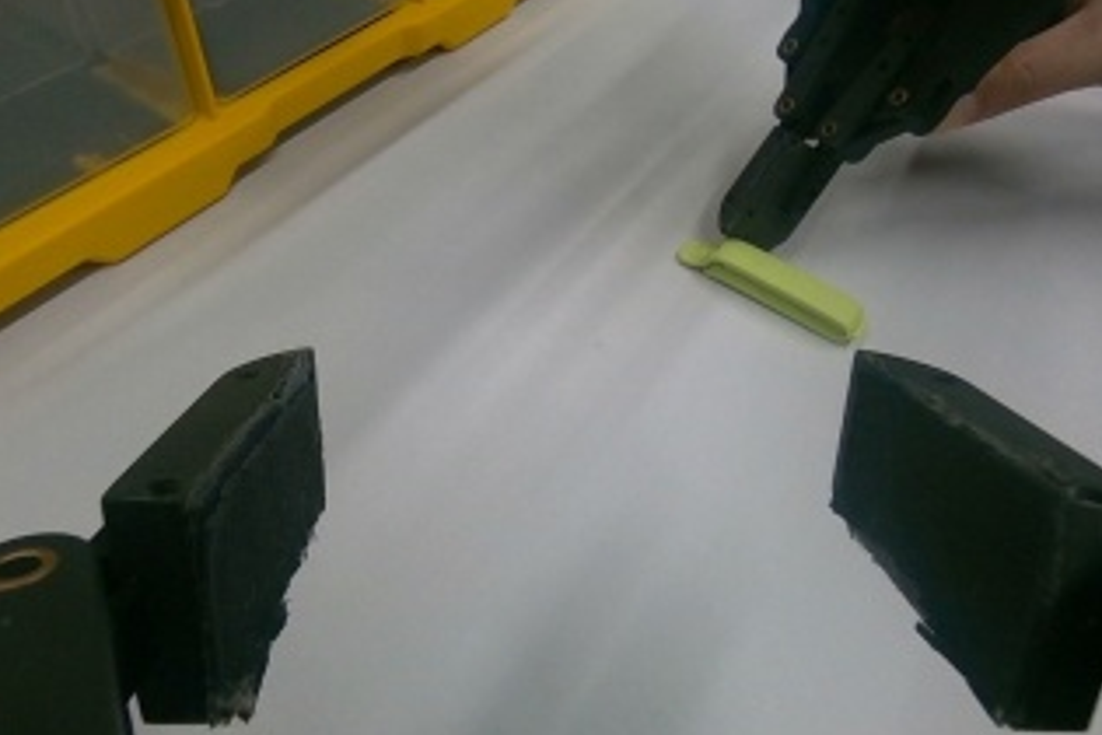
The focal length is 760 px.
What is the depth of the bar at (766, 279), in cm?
26.4
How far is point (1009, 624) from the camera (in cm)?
7.3
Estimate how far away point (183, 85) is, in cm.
27.1
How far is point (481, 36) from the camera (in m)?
0.38
